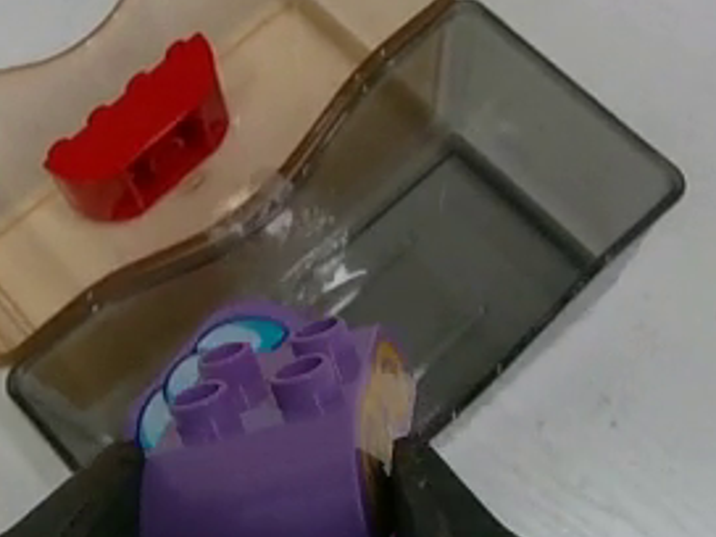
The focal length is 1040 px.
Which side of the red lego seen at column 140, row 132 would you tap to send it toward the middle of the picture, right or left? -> left
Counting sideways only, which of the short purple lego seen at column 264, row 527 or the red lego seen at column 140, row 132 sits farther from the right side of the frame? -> the red lego
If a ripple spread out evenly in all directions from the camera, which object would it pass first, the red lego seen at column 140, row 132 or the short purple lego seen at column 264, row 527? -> the short purple lego
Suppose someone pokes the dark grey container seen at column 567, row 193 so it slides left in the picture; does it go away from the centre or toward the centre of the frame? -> toward the centre
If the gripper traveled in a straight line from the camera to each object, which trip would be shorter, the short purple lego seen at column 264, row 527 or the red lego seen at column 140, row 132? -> the short purple lego
